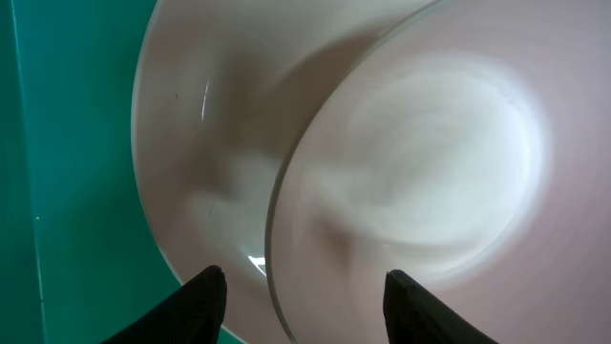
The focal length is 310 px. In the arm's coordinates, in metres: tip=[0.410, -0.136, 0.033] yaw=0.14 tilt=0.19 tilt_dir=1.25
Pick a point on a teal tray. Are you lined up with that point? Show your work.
Teal tray: at (86, 273)
Spot straight below the gripper: (298, 240)
Offset right in the picture ≈ -0.089 m
Offset up in the picture ≈ -0.020 m
Picture right, in the arm's axes = (cos(yaw), sin(yaw)) = (cos(0.14), sin(0.14)) = (0.990, 0.140)
Picture up, in the arm's axes = (-sin(yaw), cos(yaw)) = (-0.140, 0.990)
Move = offset right · picture right + offset up · picture up = -0.089 · (0.990, 0.140) + (-0.020) · (-0.140, 0.990) = (-0.085, -0.032) m
Goal = tip + move = (0.410, -0.136) + (-0.085, -0.032) = (0.325, -0.168) m
Length of the move = √((-0.085)² + (-0.032)²) = 0.091 m
Lined up (within 0.02 m)? 0.091 ≥ 0.02, so no
